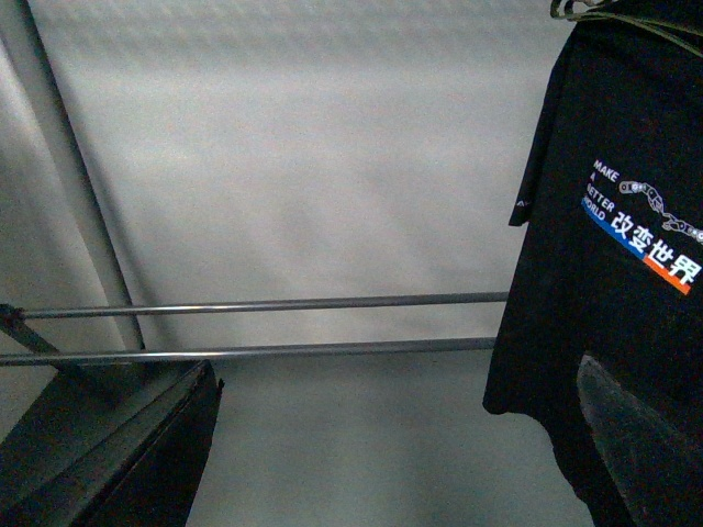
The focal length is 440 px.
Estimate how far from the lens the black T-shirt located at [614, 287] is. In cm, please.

approximately 61.9 cm

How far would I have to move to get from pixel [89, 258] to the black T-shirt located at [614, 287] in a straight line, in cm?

approximately 139.7 cm

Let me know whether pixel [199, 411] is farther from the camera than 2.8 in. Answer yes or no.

yes

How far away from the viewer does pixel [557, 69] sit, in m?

approximately 0.633 m

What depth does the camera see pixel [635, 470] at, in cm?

approximately 8.2 cm

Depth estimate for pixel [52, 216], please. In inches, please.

approximately 50.5 in

